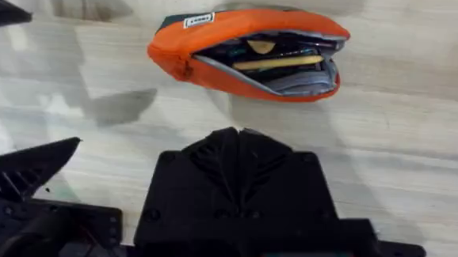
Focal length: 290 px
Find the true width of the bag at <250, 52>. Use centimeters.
~9.6 centimeters
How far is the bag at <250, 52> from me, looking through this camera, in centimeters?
~35.5 centimeters
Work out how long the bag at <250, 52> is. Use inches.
~8.4 inches
